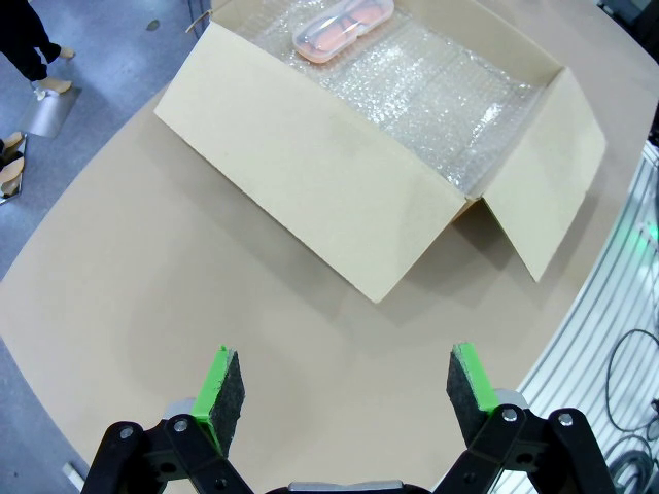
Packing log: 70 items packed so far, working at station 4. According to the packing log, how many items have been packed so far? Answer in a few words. 70 items
What's the range from the camera to the surface at 37,438, in mm? 1165
Give me the depth of the pink case at 342,29. In mm, please. 434
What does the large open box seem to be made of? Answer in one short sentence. It seems to be made of cardboard.
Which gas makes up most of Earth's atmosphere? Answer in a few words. Nitrogen
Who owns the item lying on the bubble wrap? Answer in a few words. Can't tell from the photo.
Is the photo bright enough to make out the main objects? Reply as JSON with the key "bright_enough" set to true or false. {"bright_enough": true}
If I'm looking through this camera, how far away is the surface at 312,92, in mm? 336
